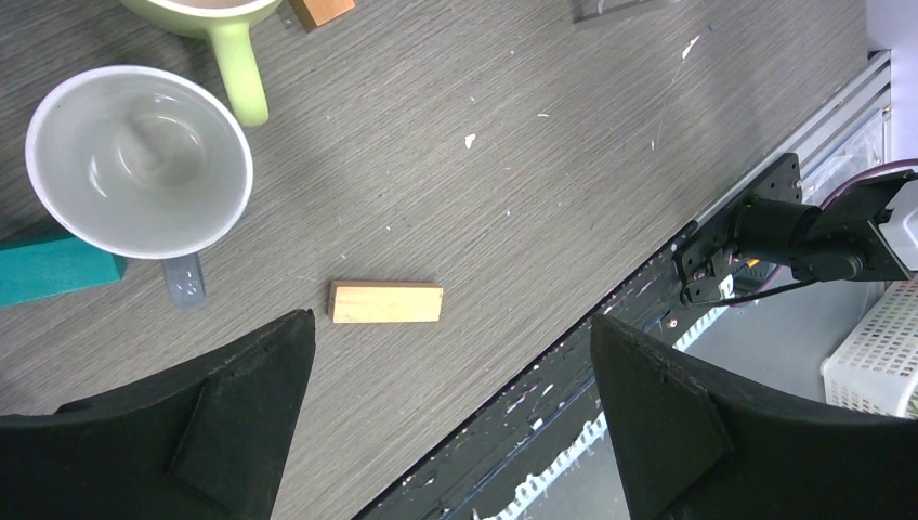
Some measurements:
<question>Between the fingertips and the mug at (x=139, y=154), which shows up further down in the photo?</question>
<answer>The fingertips</answer>
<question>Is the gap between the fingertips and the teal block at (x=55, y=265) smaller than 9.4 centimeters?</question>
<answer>No</answer>
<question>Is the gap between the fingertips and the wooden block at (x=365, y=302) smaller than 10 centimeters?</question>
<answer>No</answer>
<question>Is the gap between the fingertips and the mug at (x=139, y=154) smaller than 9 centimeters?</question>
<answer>No</answer>
